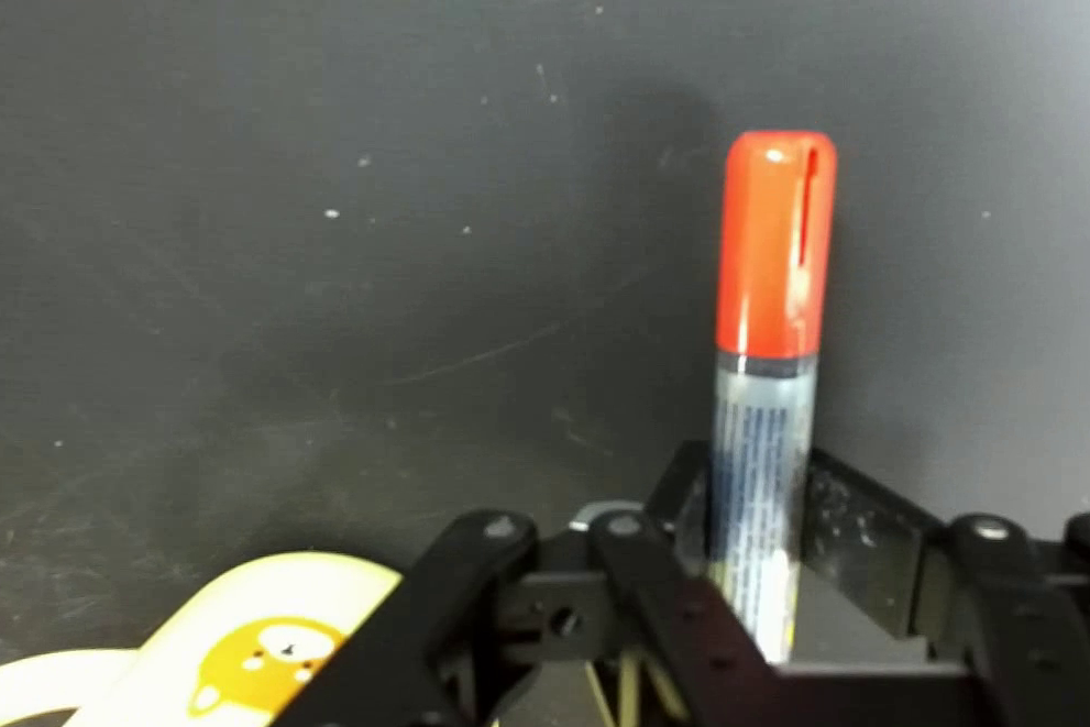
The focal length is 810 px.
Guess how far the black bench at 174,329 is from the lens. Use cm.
Maybe 18.2 centimeters.
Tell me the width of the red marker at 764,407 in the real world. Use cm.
Close to 1.8 centimeters.
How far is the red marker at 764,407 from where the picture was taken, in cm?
14.5 centimeters or so.
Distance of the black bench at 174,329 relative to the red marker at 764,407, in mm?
Around 132 millimeters.
